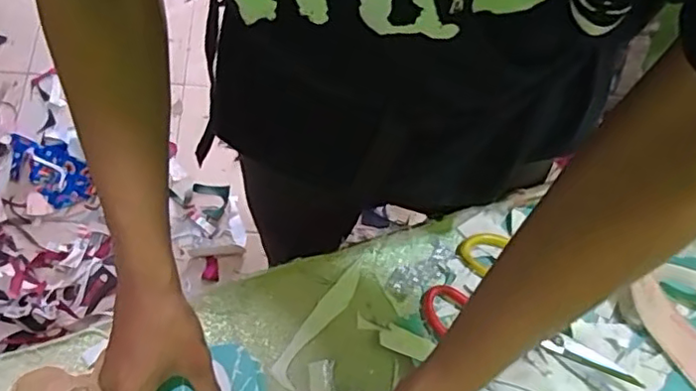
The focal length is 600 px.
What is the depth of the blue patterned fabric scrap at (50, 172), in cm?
148.3
